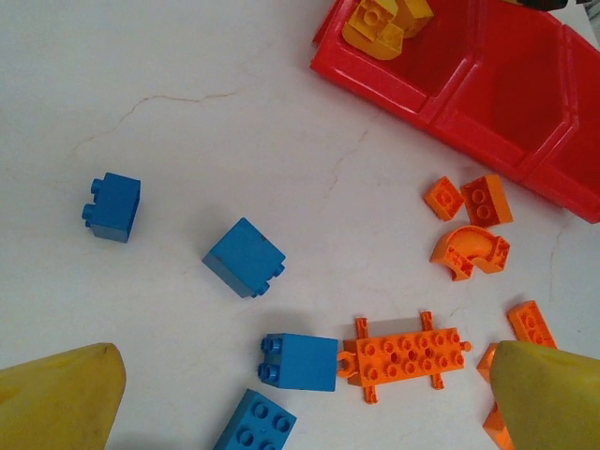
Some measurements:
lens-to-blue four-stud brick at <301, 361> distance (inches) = 9
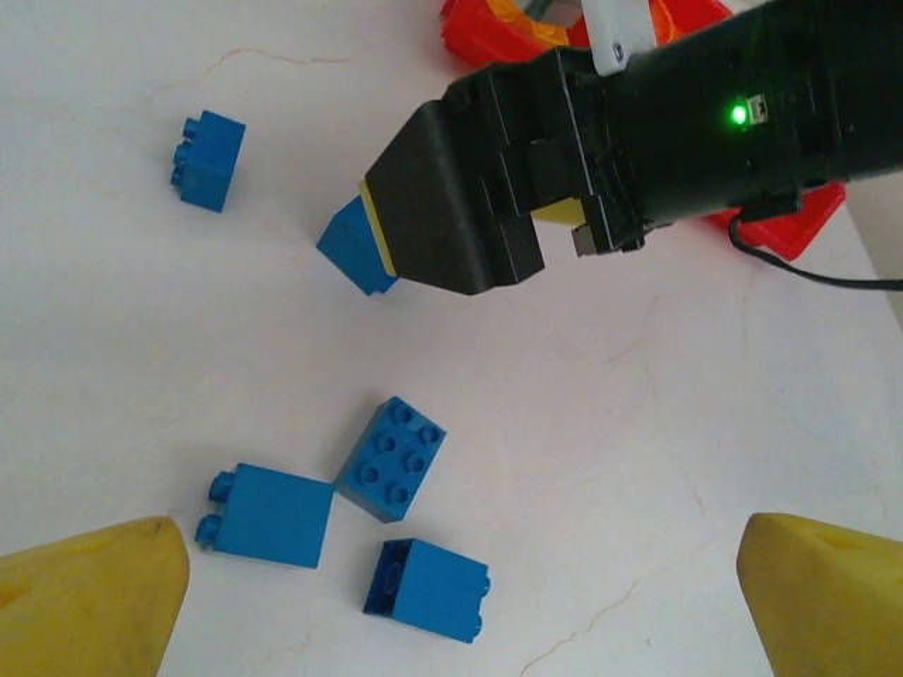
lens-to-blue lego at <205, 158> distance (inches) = 9
